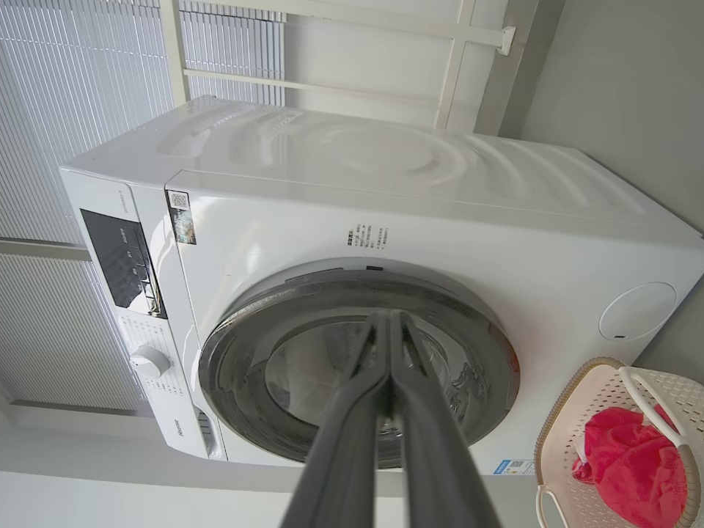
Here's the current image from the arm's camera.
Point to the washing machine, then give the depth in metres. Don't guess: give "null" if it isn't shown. (422, 220), 0.396 m
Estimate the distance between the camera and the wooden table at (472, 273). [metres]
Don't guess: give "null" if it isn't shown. null
